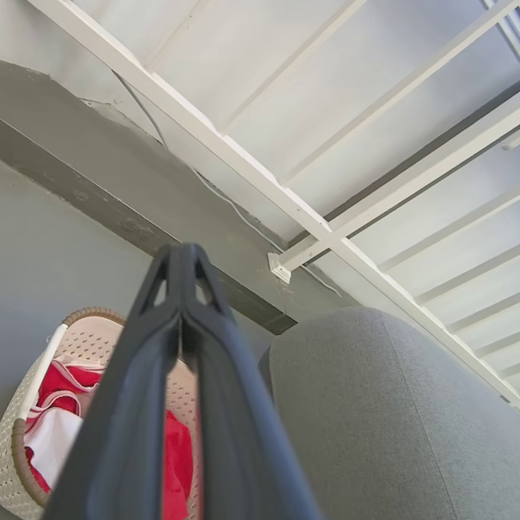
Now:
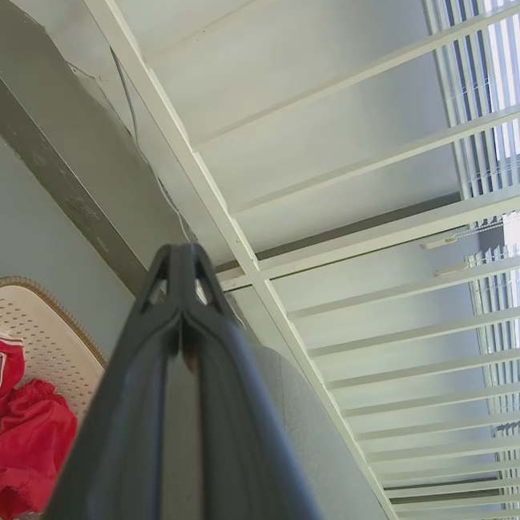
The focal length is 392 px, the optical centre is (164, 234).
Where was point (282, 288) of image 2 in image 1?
[363, 242]
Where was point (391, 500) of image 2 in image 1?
out of view
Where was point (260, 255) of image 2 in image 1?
[328, 216]
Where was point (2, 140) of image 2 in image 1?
[43, 189]
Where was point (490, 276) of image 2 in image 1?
out of view
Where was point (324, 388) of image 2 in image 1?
[447, 332]
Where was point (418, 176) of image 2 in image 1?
[474, 75]
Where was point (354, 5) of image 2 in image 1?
out of view
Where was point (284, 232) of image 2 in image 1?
[347, 184]
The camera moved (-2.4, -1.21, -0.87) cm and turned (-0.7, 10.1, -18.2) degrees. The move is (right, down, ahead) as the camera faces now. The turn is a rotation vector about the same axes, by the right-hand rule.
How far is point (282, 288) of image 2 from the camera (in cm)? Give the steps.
In image 1: (363, 242)
Lens distortion: small
With the camera's turn undone = (363, 242) rotated by (0.7, -10.1, 18.2) degrees = (273, 284)
Disparity in x = 273 - 282 = -9 px, too small to triangulate
Estimated depth ≈ 119.9 cm
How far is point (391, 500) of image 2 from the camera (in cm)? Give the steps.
In image 1: out of view, so can't triangulate
Estimated depth ≈ 152.8 cm
